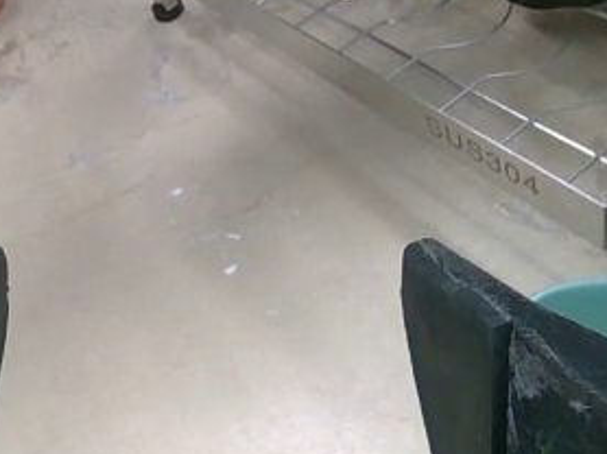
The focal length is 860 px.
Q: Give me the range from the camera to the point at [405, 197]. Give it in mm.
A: 470
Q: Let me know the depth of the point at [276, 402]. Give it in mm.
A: 413
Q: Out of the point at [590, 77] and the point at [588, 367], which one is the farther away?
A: point at [590, 77]
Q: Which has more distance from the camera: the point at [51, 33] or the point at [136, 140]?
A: point at [51, 33]
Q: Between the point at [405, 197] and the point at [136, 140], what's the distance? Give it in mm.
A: 182
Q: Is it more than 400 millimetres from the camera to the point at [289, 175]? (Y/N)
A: Y.
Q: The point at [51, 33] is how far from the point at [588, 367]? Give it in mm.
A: 614
